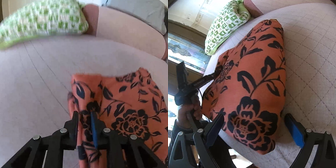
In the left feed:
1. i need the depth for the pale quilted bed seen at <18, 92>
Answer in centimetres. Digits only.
16.6
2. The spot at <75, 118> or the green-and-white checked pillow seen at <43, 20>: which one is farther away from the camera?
green-and-white checked pillow seen at <43, 20>
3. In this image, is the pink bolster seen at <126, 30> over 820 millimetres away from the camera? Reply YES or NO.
NO.
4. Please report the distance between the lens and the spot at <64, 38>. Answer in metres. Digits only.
0.363
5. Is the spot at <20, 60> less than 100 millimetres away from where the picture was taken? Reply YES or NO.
NO.
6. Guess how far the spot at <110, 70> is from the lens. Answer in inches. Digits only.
10.2
